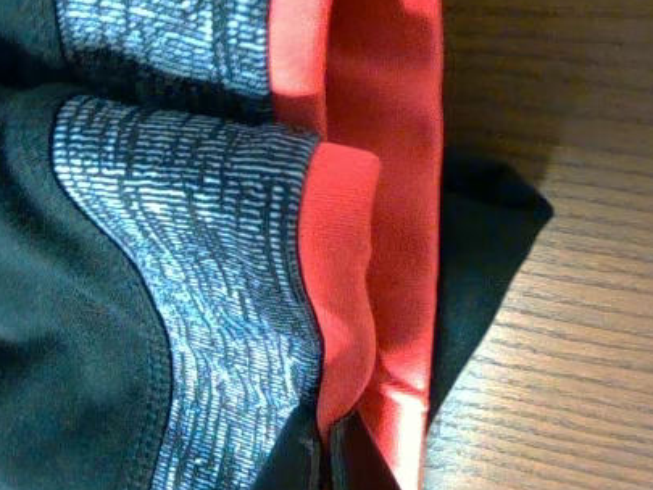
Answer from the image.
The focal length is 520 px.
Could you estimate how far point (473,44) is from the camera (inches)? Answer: roughly 4 inches
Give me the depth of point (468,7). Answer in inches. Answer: roughly 4 inches
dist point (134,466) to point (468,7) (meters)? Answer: roughly 0.12 meters
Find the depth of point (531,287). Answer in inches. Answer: roughly 5 inches
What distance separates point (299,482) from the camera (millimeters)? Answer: roughly 68 millimeters
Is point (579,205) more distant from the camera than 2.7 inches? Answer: yes
